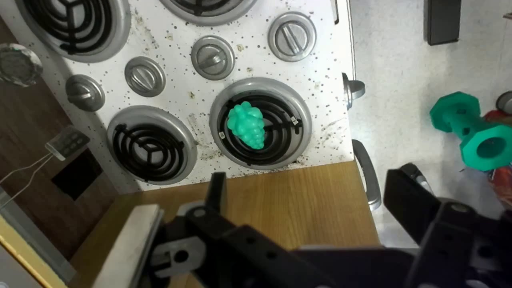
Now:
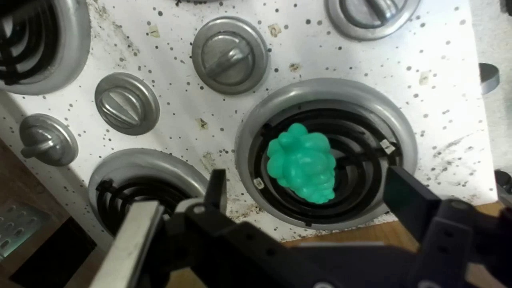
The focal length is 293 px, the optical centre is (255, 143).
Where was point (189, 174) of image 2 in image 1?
[178, 126]
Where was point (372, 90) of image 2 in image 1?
[290, 88]
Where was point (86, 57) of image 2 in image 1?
[124, 44]
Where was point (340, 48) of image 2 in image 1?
[274, 63]
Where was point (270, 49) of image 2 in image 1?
[236, 57]
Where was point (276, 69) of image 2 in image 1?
[239, 69]
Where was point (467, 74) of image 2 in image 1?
[337, 86]
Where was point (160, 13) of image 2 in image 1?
[175, 27]
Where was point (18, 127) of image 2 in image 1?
[64, 81]
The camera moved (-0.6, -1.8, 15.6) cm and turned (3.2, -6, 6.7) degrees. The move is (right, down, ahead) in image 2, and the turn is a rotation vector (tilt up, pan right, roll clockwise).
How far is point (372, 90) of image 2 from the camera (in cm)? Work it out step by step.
In image 1: (290, 88)
Lens distortion: small
With the camera's turn undone = (290, 88) rotated by (-3.2, 6, -6.7) degrees = (315, 98)
Shift in x = 315 - 372 = -57 px
Pixels from centre = 315 - 255 = 60 px
Depth = (focal length * move right - pixels from centre * move ahead) / shift = (293 * (-0.6) - 60 * 15.6) / (-57) = (-175.8 - 936) / (-57) = -1111.8 / (-57) = 19.5 cm
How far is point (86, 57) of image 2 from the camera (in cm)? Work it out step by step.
In image 1: (124, 44)
Lens distortion: small
With the camera's turn undone = (124, 44) rotated by (-3.2, 6, -6.7) degrees = (152, 79)
Shift in x = 152 - 86 = 66 px
Pixels from centre = 152 - 255 = -103 px
Depth = (focal length * move right - pixels from centre * move ahead) / shift = (293 * (-0.6) - (-103) * 15.6) / 66 = (-175.8 - (-1606.8)) / 66 = 1431 / 66 = 21.7 cm
